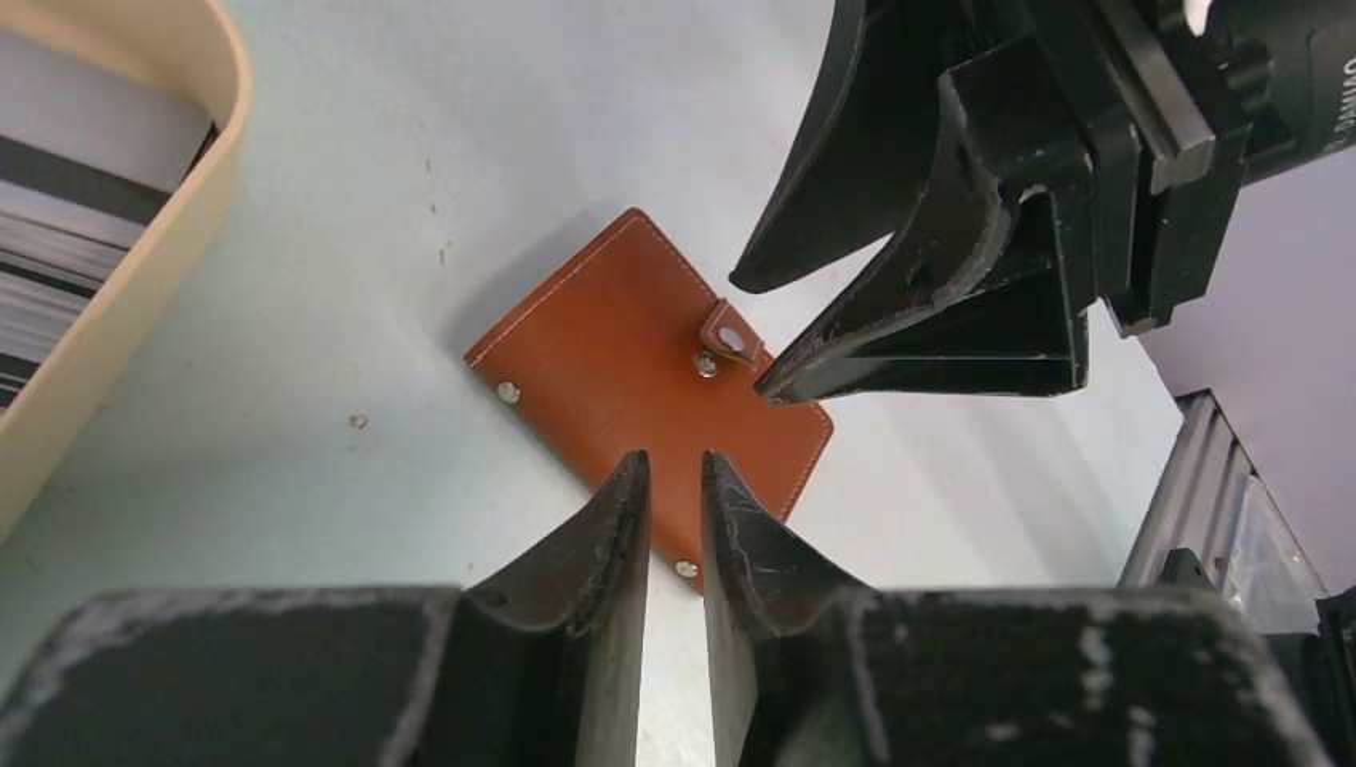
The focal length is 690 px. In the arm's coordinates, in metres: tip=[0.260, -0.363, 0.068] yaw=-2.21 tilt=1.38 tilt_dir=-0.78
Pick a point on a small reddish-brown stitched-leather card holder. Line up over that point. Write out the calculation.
Small reddish-brown stitched-leather card holder: at (624, 360)
Where the gripper would land: (548, 528)
Error right in the picture ≈ 0.010 m
Error up in the picture ≈ 0.049 m
Picture right, in the arm's axes = (cos(yaw), sin(yaw)) = (cos(-2.21), sin(-2.21)) = (-0.597, -0.803)
Picture up, in the arm's axes = (-sin(yaw), cos(yaw)) = (0.803, -0.597)
Move = error right × picture right + error up × picture up = 0.010 × (-0.597, -0.803) + 0.049 × (0.803, -0.597) = (0.033, -0.037) m
New position = tip + move = (0.260, -0.363) + (0.033, -0.037) = (0.293, -0.400) m
Distance to move = √(0.033² + (-0.037)²) = 0.050 m
Lined up before the move (within 0.02 m)? 0.050 ≥ 0.02, so no
